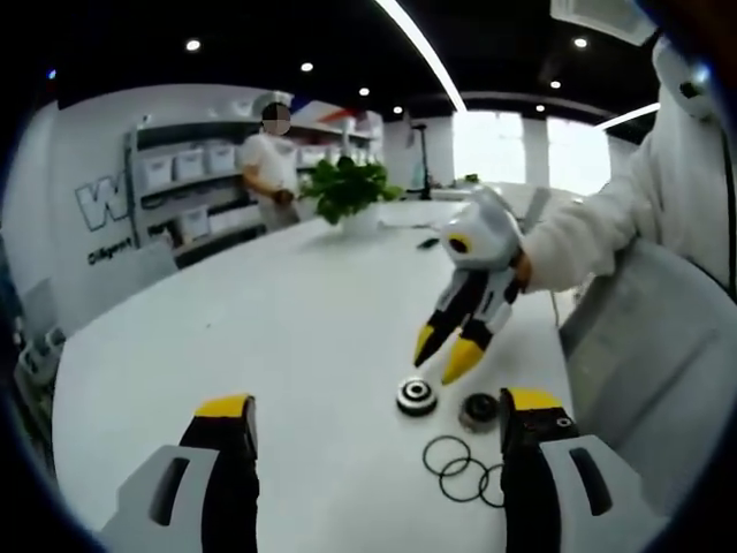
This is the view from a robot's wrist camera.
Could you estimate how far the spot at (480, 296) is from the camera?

26.3 cm

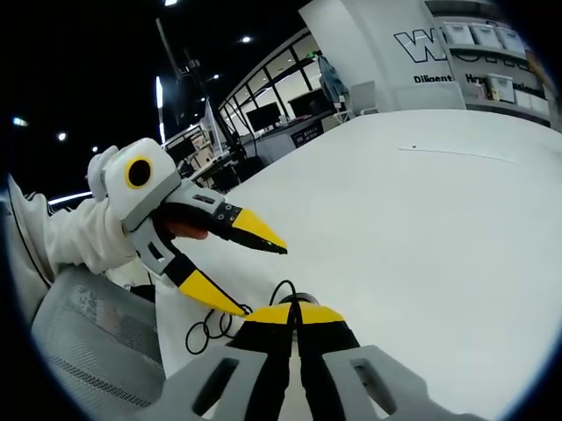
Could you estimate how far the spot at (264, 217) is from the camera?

33.5 cm

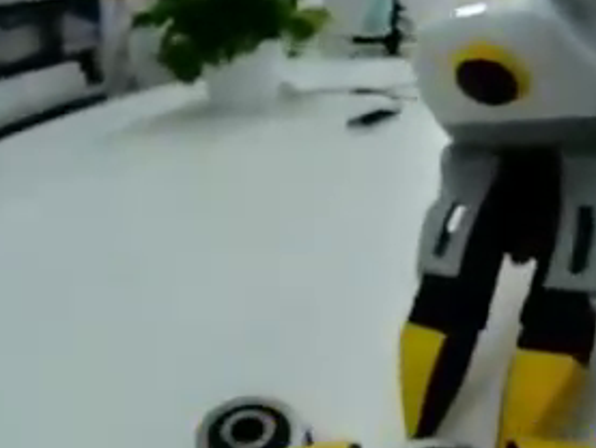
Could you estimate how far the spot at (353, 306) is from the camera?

25.0 cm

